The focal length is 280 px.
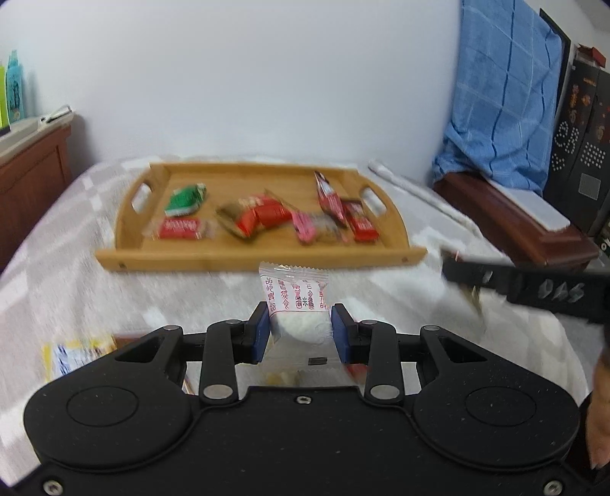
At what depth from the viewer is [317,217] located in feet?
1.123

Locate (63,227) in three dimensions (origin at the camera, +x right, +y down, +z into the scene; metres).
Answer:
(-0.362, -0.019, 0.315)

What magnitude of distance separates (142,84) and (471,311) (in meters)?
0.746

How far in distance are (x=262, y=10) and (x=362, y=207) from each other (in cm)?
47.6

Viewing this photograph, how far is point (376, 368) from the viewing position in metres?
0.071

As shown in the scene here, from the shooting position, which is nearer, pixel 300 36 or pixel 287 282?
pixel 287 282

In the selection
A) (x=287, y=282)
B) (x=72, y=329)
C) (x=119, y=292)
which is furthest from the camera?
(x=119, y=292)

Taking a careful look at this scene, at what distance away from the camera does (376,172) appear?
0.647 metres

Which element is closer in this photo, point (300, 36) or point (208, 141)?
point (300, 36)

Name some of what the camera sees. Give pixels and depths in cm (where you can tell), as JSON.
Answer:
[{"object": "bed", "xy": [69, 275], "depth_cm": 24.5}, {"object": "yellow packet", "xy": [76, 353], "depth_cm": 16.8}, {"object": "wooden tray", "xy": [259, 263]}]

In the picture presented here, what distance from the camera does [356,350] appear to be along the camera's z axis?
0.323ft

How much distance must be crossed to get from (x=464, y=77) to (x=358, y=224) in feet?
1.793

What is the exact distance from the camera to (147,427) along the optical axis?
0.043 m

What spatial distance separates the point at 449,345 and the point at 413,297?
237 mm

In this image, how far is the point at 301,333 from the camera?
0.139 m

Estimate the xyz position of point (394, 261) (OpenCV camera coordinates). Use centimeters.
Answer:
(11.1, 2.6, 33.4)

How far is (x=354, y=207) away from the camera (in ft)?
1.323

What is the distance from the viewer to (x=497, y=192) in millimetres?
619
